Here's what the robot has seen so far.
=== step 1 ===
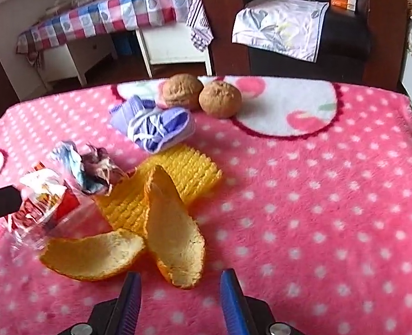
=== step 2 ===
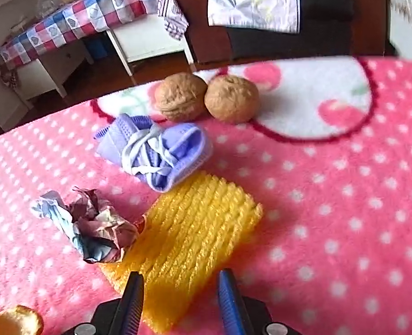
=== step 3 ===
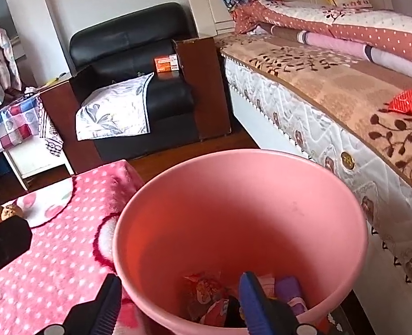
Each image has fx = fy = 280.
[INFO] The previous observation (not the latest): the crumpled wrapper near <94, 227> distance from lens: 12.5 centimetres
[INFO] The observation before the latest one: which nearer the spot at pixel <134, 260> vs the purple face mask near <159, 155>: the spot at pixel <134, 260>
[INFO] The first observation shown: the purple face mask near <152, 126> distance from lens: 21.1 centimetres
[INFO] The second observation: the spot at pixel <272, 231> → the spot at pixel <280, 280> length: 2.6 centimetres
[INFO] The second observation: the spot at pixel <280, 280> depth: 11.7 centimetres
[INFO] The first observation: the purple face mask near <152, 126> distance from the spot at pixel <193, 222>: 8.8 centimetres
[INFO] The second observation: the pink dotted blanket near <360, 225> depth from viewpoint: 12.3 centimetres
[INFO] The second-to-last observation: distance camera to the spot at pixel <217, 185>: 14.6 centimetres
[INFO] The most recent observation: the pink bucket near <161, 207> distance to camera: 29.7 centimetres
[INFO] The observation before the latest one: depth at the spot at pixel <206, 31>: 115.3 centimetres
